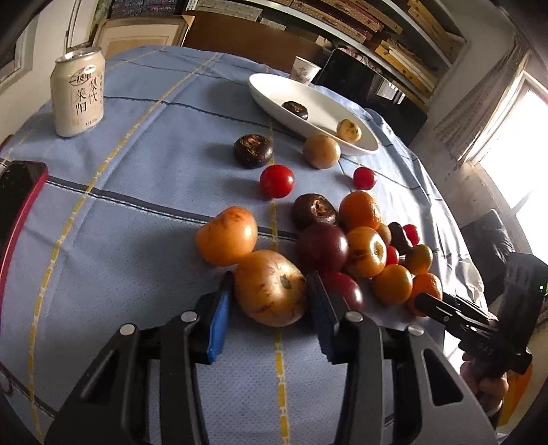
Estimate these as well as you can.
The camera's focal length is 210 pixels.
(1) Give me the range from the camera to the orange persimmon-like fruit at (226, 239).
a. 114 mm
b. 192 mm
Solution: a
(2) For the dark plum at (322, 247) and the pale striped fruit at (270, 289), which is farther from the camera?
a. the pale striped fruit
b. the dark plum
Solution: b
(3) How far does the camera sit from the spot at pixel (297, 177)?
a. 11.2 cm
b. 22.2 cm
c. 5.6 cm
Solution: b
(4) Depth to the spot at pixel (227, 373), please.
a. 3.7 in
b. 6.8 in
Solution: a
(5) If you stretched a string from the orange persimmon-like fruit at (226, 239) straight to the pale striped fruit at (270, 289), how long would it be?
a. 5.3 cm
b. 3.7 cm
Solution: b
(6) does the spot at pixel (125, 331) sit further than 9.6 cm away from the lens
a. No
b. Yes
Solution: a
